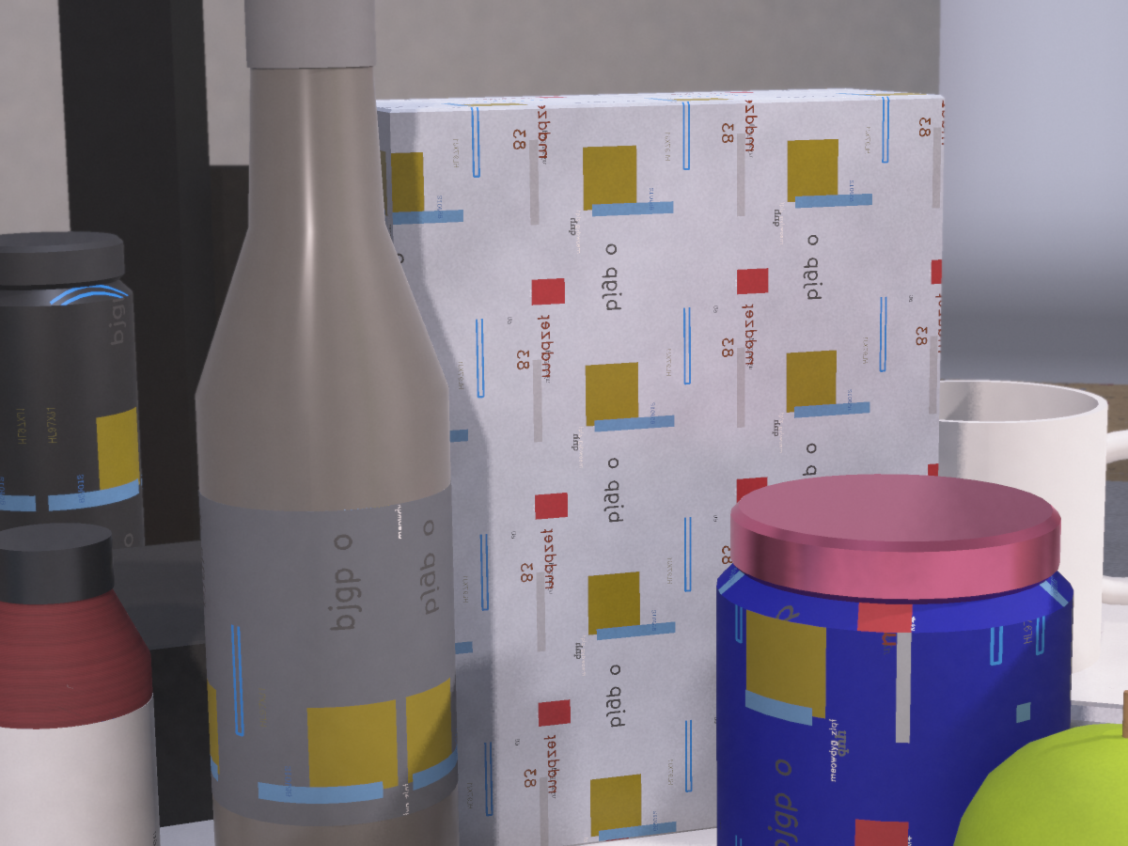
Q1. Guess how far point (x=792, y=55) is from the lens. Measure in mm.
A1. 5137mm.

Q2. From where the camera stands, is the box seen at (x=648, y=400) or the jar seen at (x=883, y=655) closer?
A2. The jar.

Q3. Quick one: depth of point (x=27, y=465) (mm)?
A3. 771mm.

